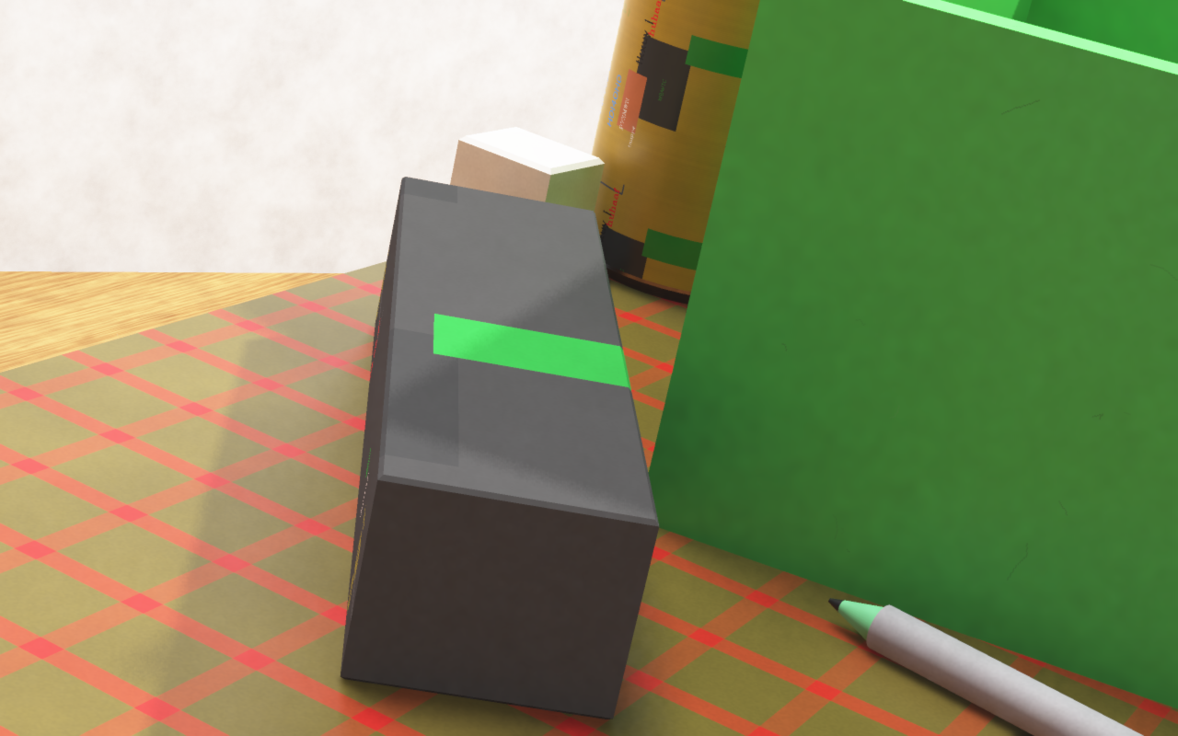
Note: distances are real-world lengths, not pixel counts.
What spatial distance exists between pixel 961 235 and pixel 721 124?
6.76 inches

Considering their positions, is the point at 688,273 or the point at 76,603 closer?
the point at 76,603

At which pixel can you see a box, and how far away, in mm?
[498,462], 377 mm

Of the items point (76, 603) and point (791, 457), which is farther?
point (791, 457)

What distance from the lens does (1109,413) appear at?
0.422 m

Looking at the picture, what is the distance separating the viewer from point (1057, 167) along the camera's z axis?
1.358 feet

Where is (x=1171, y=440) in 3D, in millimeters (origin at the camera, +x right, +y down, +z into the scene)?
(111, 14, 420)

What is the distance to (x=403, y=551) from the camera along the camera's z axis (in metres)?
0.367

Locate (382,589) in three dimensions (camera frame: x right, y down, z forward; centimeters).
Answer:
(-3.5, 3.7, 36.9)

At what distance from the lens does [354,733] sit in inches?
14.17

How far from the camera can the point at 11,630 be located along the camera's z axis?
1.207 feet

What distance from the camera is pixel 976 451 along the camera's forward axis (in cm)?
43.4

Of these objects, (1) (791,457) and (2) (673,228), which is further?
(2) (673,228)

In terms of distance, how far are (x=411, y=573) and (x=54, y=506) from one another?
8.5cm

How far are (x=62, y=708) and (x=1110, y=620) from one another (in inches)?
8.06

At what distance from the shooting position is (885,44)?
419 mm

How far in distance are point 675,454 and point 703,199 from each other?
0.152 meters

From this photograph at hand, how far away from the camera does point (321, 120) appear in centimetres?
312.6
